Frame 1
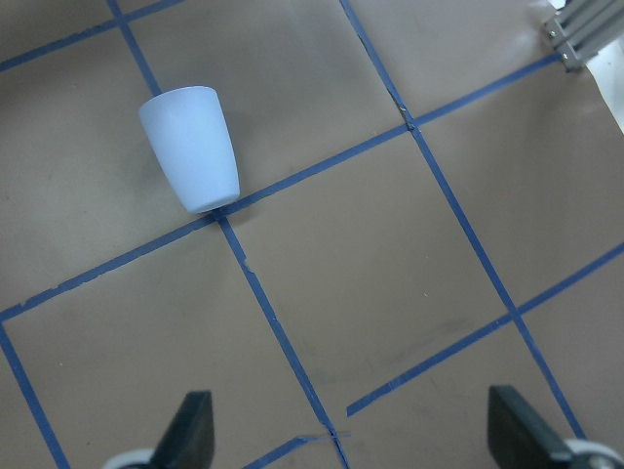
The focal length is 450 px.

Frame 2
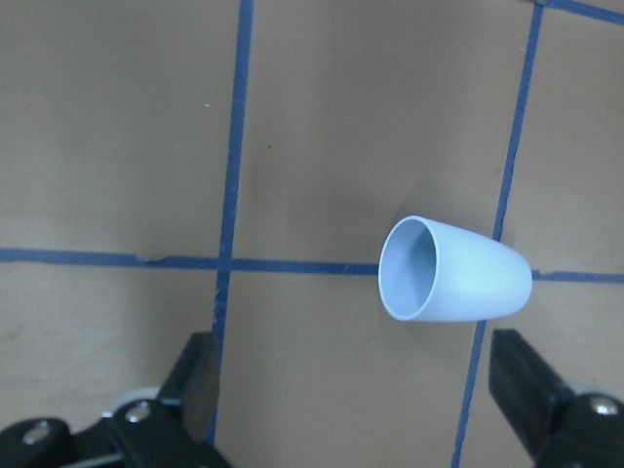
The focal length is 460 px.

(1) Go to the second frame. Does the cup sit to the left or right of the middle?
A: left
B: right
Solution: B
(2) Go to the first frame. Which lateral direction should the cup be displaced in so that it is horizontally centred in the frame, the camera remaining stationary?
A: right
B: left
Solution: A
